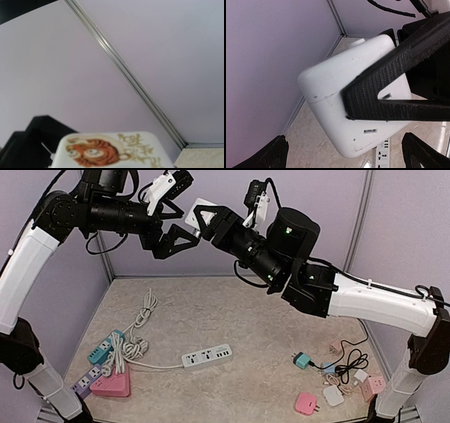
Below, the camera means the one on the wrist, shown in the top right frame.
How far must I translate sideways so my jaws align with the plug located at (328, 115)?
Answer:
0.8 centimeters left
Distance of the plug located at (328, 115) from the lens?
(a) 19.6 centimeters (b) 11.0 centimeters (c) 34.7 centimeters (d) 6.2 centimeters
Answer:
(d) 6.2 centimeters
